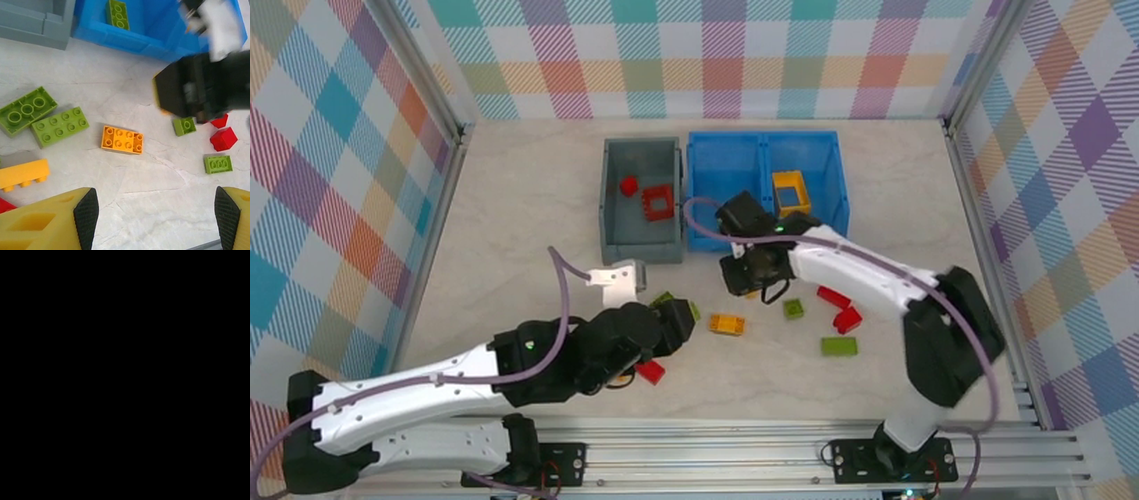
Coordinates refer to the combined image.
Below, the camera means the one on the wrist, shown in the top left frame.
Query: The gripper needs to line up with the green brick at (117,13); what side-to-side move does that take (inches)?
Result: 2.5 in to the left
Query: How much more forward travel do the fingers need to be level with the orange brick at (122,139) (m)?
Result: approx. 0.205 m
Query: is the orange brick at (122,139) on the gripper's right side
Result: nope
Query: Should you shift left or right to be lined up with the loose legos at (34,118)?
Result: left
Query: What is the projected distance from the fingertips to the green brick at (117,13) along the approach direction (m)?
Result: approx. 0.349 m
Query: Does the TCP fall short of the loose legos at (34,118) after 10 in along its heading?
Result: nope
